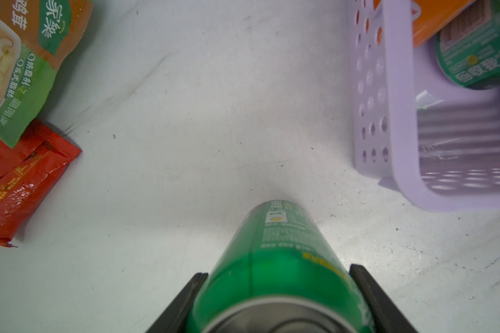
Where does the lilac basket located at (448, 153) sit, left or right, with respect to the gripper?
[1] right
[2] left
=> 1
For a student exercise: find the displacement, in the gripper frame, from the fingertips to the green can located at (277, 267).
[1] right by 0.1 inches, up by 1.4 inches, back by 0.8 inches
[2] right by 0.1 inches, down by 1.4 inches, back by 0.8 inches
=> 1
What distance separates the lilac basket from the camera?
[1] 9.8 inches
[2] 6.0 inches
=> 2
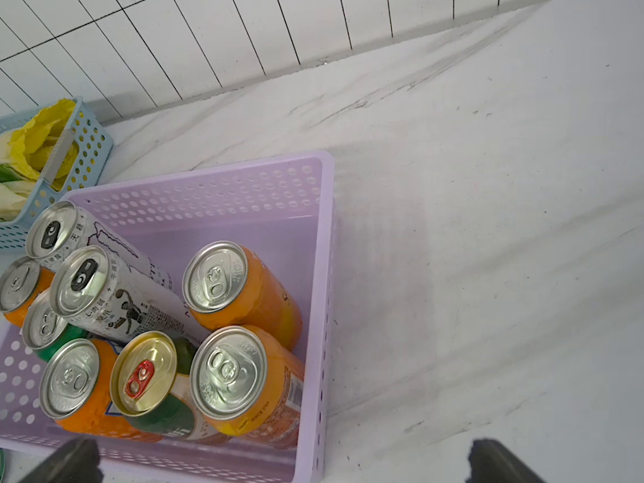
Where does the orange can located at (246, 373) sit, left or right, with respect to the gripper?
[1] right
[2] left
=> 2
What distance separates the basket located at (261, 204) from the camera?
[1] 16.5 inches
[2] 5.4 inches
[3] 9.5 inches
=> 1
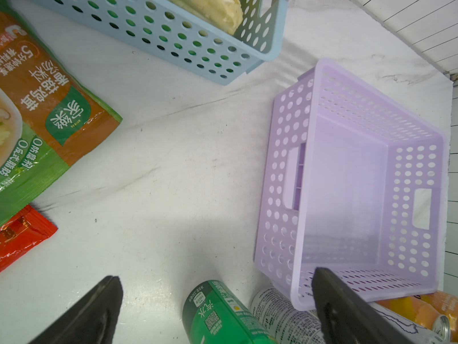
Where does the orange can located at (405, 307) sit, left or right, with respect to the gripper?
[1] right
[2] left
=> 1
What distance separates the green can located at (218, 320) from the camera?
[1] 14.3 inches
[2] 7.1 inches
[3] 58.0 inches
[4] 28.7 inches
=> 2
